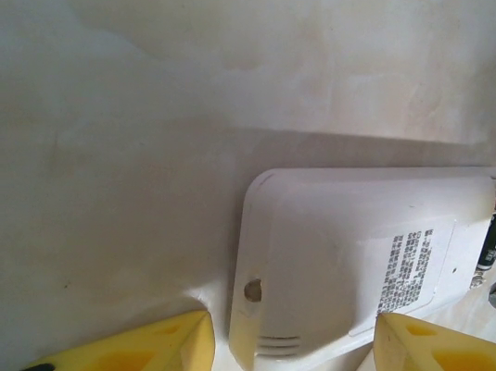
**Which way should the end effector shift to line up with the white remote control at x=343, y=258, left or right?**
right

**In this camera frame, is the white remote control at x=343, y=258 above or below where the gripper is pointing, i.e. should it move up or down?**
up

